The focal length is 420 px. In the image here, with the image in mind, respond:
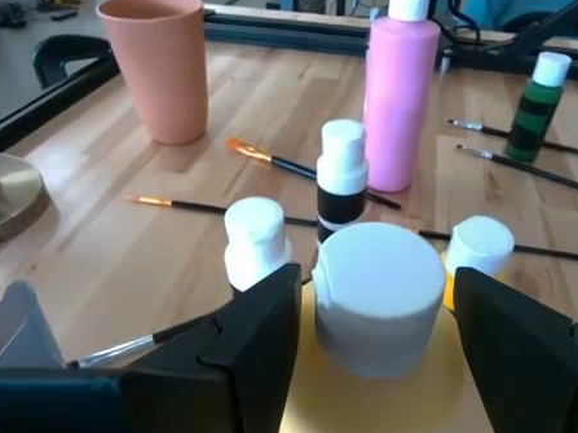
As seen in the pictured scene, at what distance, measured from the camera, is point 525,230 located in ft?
1.044

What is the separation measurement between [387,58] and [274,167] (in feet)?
0.500

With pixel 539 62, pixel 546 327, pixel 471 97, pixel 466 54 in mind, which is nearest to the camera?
pixel 546 327

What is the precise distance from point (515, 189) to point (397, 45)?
0.180m

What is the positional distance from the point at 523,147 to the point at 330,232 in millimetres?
234

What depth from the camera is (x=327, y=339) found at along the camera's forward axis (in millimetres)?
93

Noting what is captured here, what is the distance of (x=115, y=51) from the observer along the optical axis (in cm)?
37.3

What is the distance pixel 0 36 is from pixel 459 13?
11.783ft

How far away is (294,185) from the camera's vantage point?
1.237 feet

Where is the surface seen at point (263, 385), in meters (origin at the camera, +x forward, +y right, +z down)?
(0.073, -0.004, 0.029)

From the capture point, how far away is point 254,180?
0.386m

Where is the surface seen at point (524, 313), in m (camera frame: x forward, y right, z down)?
(0.072, 0.043, 0.018)

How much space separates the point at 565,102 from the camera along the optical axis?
1.594ft

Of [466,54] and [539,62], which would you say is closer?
[539,62]

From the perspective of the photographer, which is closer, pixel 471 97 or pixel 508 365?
pixel 508 365

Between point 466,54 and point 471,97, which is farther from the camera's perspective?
point 466,54

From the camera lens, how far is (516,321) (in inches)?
2.73

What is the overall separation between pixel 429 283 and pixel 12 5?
426.5 centimetres

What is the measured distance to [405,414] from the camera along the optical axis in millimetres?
90

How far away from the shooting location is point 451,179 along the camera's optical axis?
37.4 centimetres

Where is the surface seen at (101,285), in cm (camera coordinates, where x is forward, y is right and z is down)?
(30.1, -12.6, 4.7)

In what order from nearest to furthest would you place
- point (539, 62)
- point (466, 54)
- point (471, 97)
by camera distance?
point (539, 62) → point (471, 97) → point (466, 54)

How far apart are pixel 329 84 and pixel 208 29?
24.3cm
